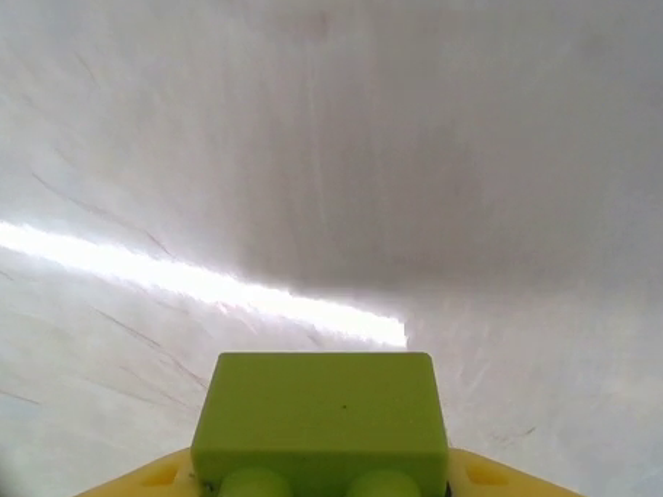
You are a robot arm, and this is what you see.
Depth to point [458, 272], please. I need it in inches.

4.9 inches

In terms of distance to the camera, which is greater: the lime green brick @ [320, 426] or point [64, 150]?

point [64, 150]

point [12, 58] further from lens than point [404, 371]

yes

